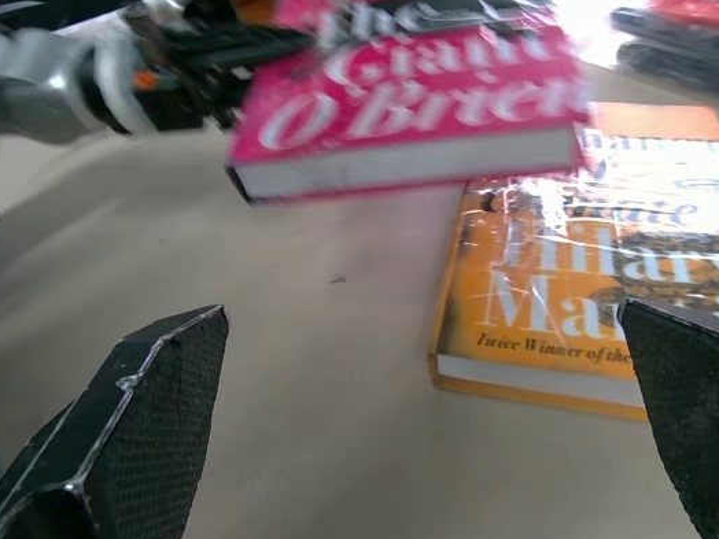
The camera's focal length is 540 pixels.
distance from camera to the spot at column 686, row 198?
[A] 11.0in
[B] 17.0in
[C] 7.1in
A
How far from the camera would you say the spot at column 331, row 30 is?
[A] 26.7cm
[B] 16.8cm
A
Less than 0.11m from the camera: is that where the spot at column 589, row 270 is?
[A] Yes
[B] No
B
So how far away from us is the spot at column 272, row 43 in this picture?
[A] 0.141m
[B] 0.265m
B
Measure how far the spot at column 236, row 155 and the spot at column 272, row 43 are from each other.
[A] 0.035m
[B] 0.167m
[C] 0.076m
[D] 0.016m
C
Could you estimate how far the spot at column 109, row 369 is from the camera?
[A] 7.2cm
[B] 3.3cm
A
